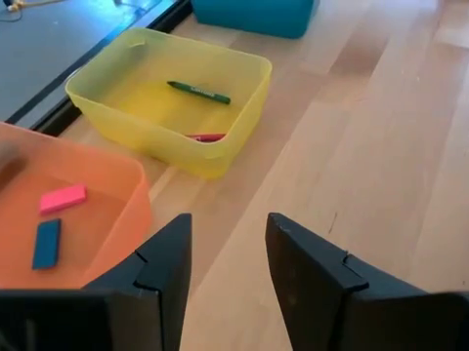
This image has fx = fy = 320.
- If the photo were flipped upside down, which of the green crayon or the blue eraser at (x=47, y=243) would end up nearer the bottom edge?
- The green crayon.
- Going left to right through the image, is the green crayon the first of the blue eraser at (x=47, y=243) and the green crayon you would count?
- No.
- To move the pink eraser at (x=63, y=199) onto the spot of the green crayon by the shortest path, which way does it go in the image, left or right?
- Right.
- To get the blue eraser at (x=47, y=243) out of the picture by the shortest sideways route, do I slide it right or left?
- Left.
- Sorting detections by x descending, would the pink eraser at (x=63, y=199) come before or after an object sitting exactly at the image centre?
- After.
